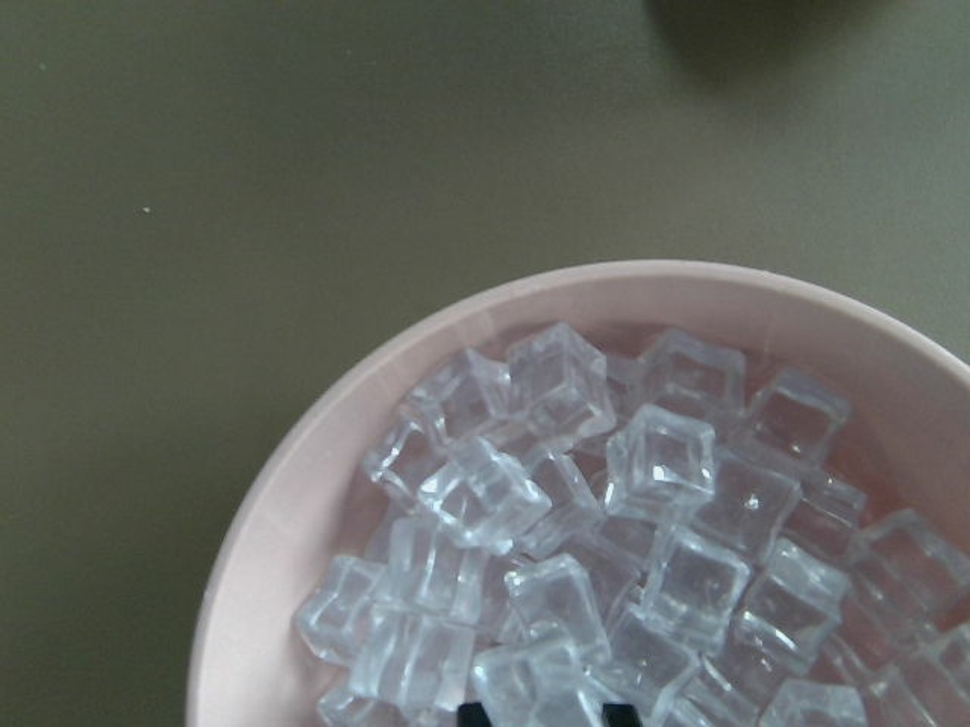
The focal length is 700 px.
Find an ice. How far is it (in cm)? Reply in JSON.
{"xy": [331, 620], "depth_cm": 19.2}
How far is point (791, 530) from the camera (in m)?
0.190
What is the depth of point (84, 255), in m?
0.259
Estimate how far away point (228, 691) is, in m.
0.160
